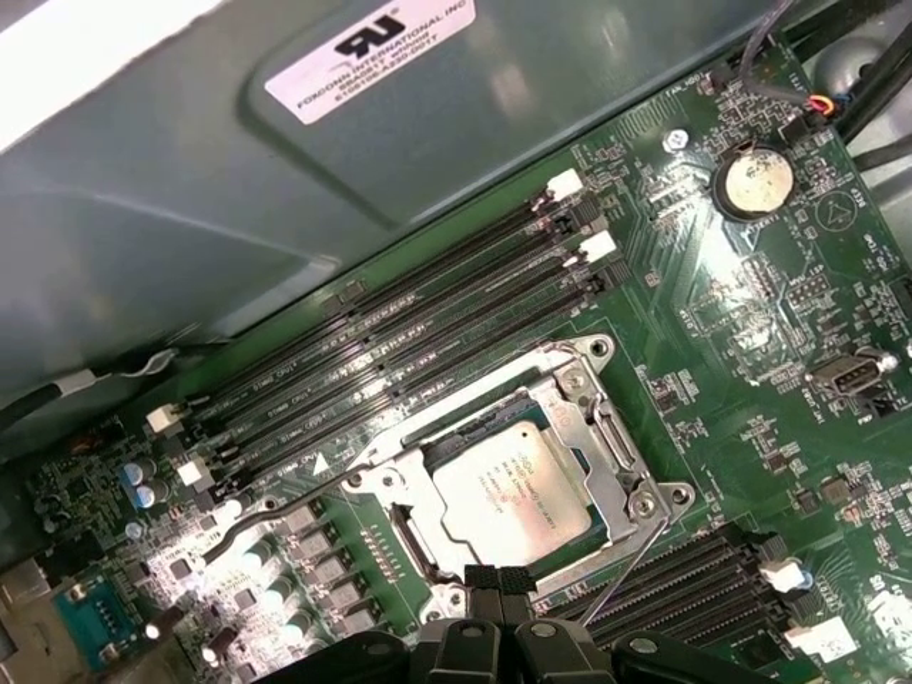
Question: Estimate the chip's real width, not how big it looks in the image. Tell me briefly.
Answer: The physical width of the chip comes out to 42 mm.

Question: Distance of the cover from the lens? Tell me briefly.
Answer: The z-distance from the camera to the cover is 180 mm.

